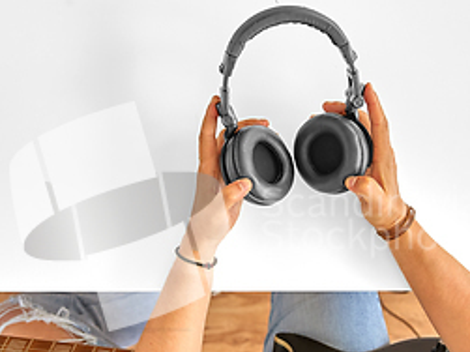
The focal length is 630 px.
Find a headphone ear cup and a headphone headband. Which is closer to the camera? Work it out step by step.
Headphone ear cup: at (259, 163), depth ≈ 71.6 cm
Headphone headband: at (276, 21), depth ≈ 63.5 cm
Compare the depths: 63.5 < 71.6
Answer: headphone headband
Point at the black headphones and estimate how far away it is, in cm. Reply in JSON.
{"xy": [313, 139], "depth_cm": 71.6}
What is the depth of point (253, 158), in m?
0.710
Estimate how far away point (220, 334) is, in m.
1.203
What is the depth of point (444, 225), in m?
0.767
